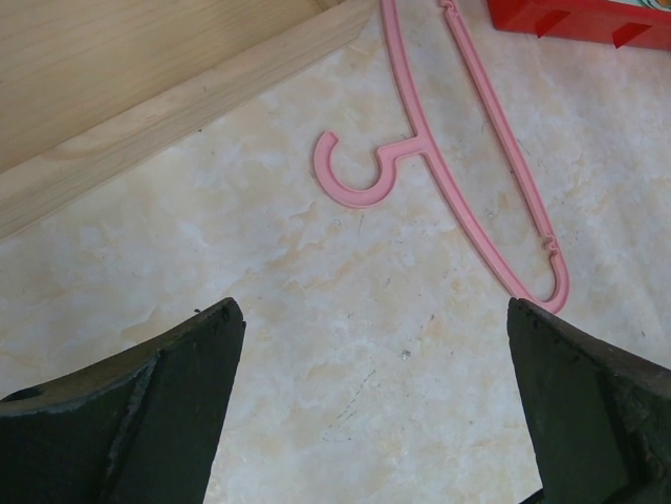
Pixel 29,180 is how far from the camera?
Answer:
276 mm
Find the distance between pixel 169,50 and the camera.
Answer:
369 mm
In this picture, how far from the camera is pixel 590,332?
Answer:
469 mm
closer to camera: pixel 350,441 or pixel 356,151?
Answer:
pixel 350,441
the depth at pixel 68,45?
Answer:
344 mm
